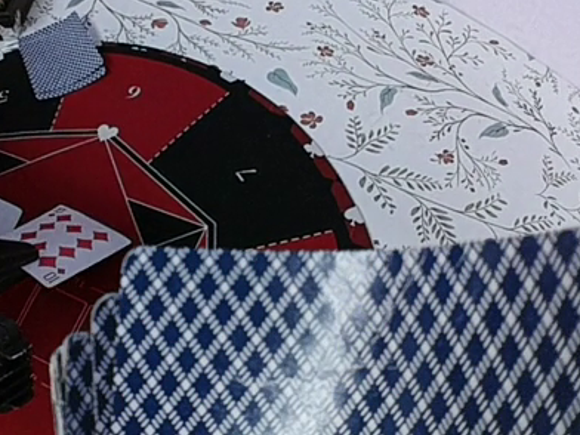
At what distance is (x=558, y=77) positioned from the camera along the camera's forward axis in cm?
44.1

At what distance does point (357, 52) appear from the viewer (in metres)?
0.422

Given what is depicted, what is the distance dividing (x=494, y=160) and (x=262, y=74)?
199mm

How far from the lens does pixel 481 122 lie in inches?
15.60

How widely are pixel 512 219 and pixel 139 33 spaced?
1.134 ft

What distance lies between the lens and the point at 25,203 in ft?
1.041

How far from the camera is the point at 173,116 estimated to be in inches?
14.40

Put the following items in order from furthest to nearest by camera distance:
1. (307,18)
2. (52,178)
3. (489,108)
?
(307,18), (489,108), (52,178)

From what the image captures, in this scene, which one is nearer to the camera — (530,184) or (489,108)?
(530,184)

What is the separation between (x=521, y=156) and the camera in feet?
1.260

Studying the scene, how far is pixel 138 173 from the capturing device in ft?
1.108

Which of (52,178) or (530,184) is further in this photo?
(530,184)

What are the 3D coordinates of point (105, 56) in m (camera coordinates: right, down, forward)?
(-0.154, -0.137, 0.391)

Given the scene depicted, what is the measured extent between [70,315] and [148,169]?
0.116m

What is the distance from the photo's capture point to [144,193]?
0.331m

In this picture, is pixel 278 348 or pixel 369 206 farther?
pixel 369 206

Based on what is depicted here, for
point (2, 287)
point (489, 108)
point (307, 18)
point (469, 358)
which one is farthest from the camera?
point (307, 18)

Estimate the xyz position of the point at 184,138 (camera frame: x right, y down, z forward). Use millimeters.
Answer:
(-76, -57, 356)

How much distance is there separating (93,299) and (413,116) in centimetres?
27.4

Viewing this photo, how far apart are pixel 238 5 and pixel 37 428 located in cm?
38.7

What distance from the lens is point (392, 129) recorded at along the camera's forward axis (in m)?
0.381

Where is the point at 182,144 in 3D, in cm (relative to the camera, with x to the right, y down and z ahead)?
(-7.7, -5.3, 35.3)

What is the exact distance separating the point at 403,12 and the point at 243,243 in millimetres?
295
